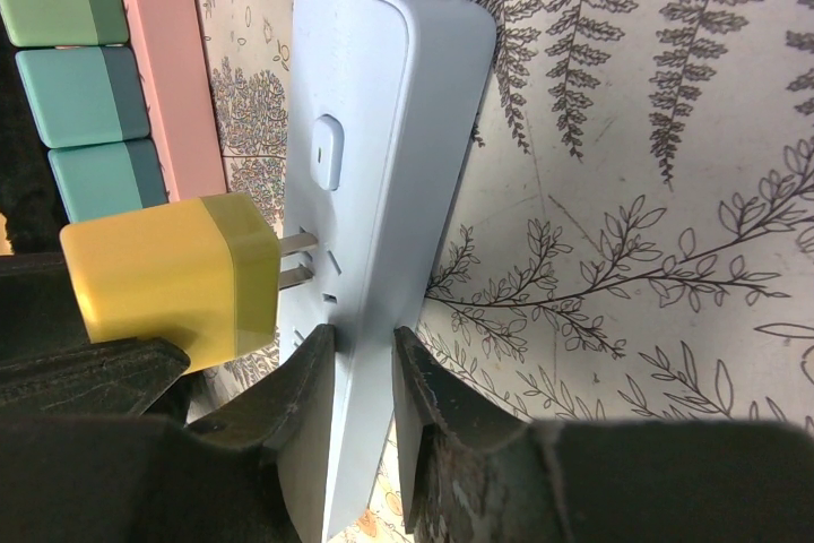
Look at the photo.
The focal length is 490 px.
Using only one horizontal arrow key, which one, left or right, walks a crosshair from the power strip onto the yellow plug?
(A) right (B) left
B
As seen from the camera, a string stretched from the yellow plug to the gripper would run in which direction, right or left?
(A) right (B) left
A
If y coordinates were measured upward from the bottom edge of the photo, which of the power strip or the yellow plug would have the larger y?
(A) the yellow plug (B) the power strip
B
